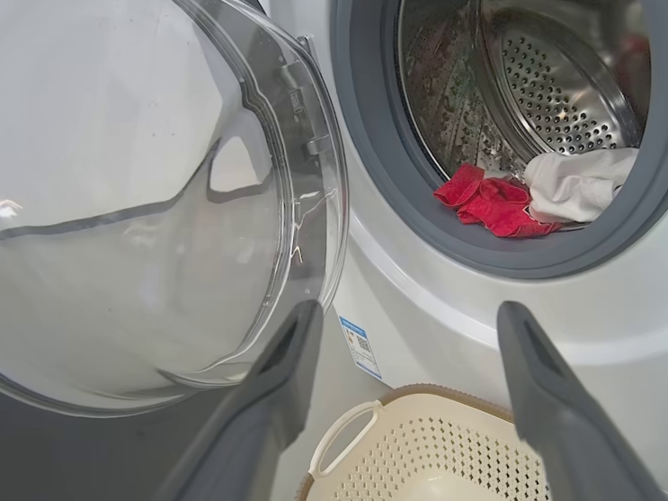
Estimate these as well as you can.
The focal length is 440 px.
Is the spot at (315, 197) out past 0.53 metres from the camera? no
